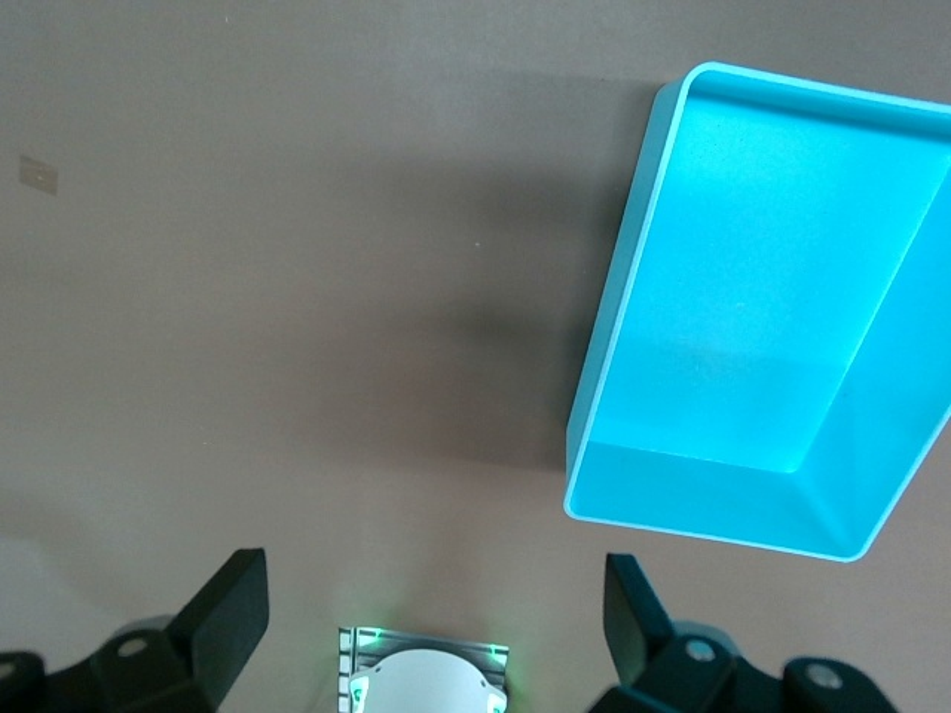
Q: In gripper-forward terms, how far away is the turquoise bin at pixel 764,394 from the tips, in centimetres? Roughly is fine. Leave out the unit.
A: 33
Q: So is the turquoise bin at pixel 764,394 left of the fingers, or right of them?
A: right
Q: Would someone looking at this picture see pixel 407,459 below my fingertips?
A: no
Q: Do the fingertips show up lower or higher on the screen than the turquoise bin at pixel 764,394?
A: lower
